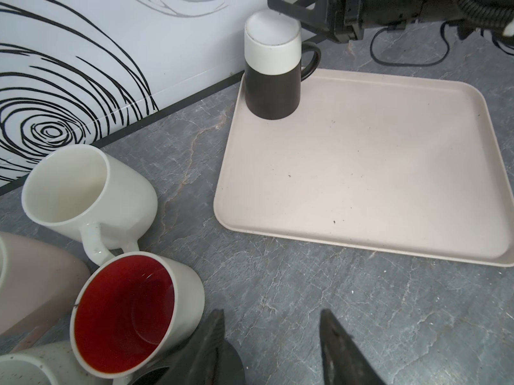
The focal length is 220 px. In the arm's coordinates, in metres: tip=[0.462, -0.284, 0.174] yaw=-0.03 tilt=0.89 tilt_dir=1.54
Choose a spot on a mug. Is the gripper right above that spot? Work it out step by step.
Mug: pixel (275, 47)
Going straight down, the gripper lands at: (270, 307)
Offset right in the image ≈ 0.007 m
Offset up in the image ≈ 0.253 m
Image right, in the arm's axes = (cos(yaw), sin(yaw)) = (cos(-0.03), sin(-0.03)) = (1.000, -0.030)
Image up, in the arm's axes = (-sin(yaw), cos(yaw)) = (0.030, 1.000)
Move = offset right × image right + offset up × image up = 0.007 × (1.000, -0.030) + 0.253 × (0.030, 1.000) = (0.015, 0.253) m
New position = tip + move = (0.462, -0.284) + (0.015, 0.253) = (0.477, -0.031) m
Distance to move = √(0.015² + 0.253²) = 0.253 m
Lined up (within 0.02 m)? 0.253 ≥ 0.02, so no
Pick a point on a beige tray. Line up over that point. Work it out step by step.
Beige tray: pixel (378, 170)
Going straight down, the gripper lands at: (270, 307)
Offset right in the image ≈ 0.152 m
Offset up in the image ≈ 0.161 m
Image right, in the arm's axes = (cos(yaw), sin(yaw)) = (cos(-0.03), sin(-0.03)) = (1.000, -0.030)
Image up, in the arm's axes = (-sin(yaw), cos(yaw)) = (0.030, 1.000)
Move = offset right × image right + offset up × image up = 0.152 × (1.000, -0.030) + 0.161 × (0.030, 1.000) = (0.157, 0.156) m
New position = tip + move = (0.462, -0.284) + (0.157, 0.156) = (0.619, -0.128) m
Distance to move = √(0.157² + 0.156²) = 0.221 m
Lined up to begin with (within 0.02 m)? 0.221 ≥ 0.02, so no
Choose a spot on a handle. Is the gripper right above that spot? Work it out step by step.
Handle: pixel (316, 59)
Going straight down, the gripper lands at: (270, 307)
Offset right in the image ≈ 0.071 m
Offset up in the image ≈ 0.319 m
Image right, in the arm's axes = (cos(yaw), sin(yaw)) = (cos(-0.03), sin(-0.03)) = (1.000, -0.030)
Image up, in the arm's axes = (-sin(yaw), cos(yaw)) = (0.030, 1.000)
Move = offset right × image right + offset up × image up = 0.071 × (1.000, -0.030) + 0.319 × (0.030, 1.000) = (0.081, 0.317) m
New position = tip + move = (0.462, -0.284) + (0.081, 0.317) = (0.543, 0.033) m
Distance to move = √(0.081² + 0.317²) = 0.327 m
Lined up (within 0.02 m)? 0.327 ≥ 0.02, so no
